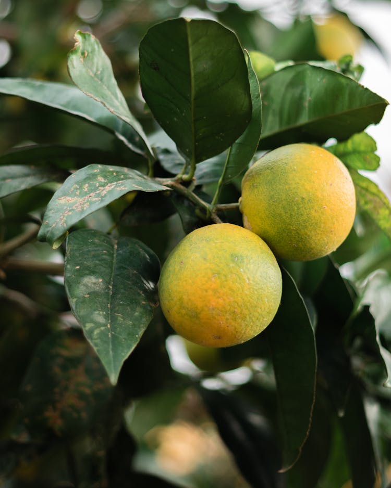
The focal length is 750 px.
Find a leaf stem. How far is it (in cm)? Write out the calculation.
Position in the image: (192, 197)
Endpoints: (156, 178), (221, 220)
Size in the image = sqrt((221 - 156)^2 + (220 - 178)^2) = 77 px
Physical size: about 4.8 cm
Distance from the camera = focal length * physical size / size in the image = 750 * 4.8 / 77 = 46.8 cm
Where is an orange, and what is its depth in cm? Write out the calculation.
Position in the image: (220, 286)
Endpoints: (182, 336), (257, 236)
Size in the image = sqrt((257 - 182)^2 + (336 - 236)^2) = 125 px
Physical size: about 6.7 cm
Distance from the camera = focal length * physical size / size in the image = 750 * 6.7 / 125 = 40.2 cm
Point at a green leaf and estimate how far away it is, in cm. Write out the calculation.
Position in the image: (293, 369)
Endpoints: (285, 271), (294, 461)
Size in the image = sqrt((294 - 285)^2 + (461 - 271)^2) = 190 px
Physical size: about 12.1 cm
Distance from the camera = focal length * physical size / size in the image = 750 * 12.1 / 190 = 47.8 cm
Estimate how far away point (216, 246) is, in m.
0.40
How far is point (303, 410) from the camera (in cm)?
47.1
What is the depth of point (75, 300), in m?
0.38
